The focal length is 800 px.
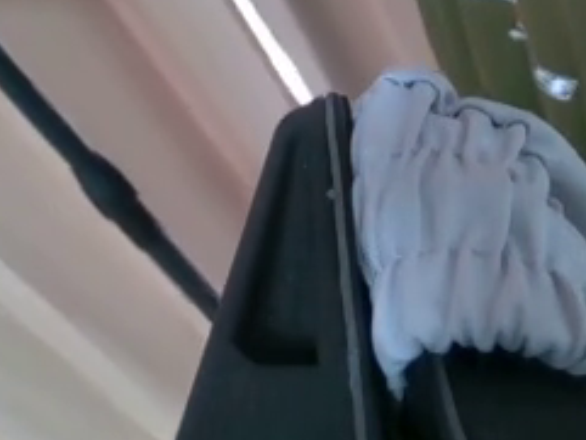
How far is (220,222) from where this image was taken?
0.994 m

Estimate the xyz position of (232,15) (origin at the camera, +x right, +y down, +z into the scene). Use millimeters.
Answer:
(-60, -198, 755)

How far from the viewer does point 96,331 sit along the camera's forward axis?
104.2cm

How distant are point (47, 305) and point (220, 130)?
1.010ft

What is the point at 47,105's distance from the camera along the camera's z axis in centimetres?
53.9

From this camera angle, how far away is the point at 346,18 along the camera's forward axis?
803mm

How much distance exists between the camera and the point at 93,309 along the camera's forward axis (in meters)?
1.026

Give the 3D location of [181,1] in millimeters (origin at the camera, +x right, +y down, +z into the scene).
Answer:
(-108, -211, 750)

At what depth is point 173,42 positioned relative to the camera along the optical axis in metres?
0.800

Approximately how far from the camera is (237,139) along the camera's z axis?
0.910 meters

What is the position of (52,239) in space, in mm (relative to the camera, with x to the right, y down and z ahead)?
(-286, 21, 946)

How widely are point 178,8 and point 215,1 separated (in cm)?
4.0

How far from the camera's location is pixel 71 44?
77.8 cm

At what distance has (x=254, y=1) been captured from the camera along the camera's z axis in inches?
29.31
